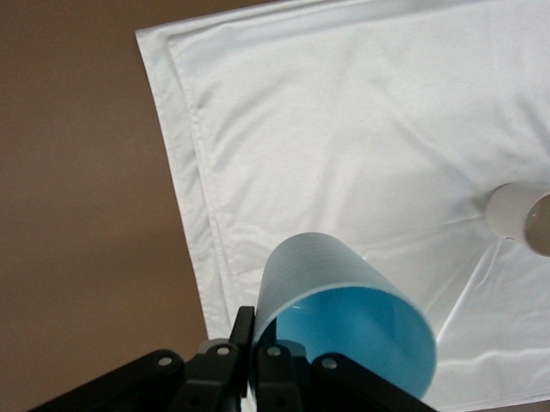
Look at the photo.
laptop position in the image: no laptop in this image
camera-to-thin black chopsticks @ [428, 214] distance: no thin black chopsticks visible
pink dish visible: N
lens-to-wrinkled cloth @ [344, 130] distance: 19.1 inches
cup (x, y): [323, 278]
